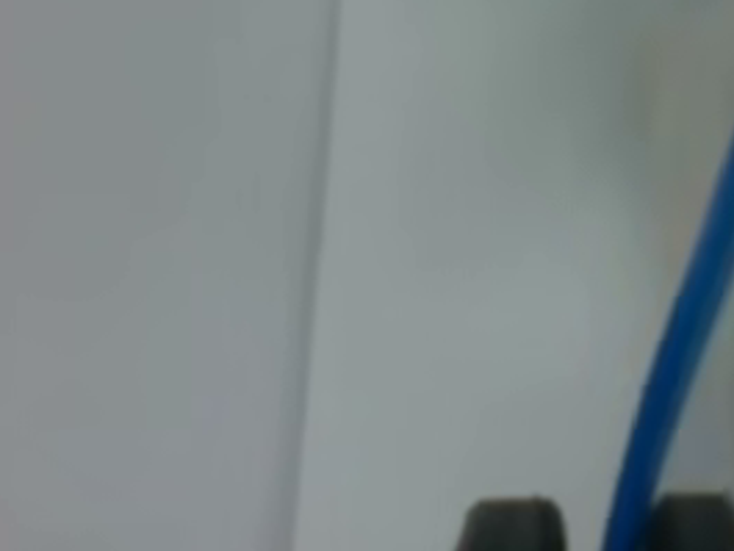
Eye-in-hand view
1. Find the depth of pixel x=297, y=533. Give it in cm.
48.0 centimeters.
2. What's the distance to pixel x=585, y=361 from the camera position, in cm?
37.4 centimeters.
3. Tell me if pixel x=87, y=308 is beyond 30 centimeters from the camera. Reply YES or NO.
YES.
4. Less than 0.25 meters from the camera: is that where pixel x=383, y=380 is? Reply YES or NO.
NO.
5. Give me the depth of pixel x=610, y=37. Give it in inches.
14.7 inches.
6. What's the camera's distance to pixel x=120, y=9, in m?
0.494 meters.
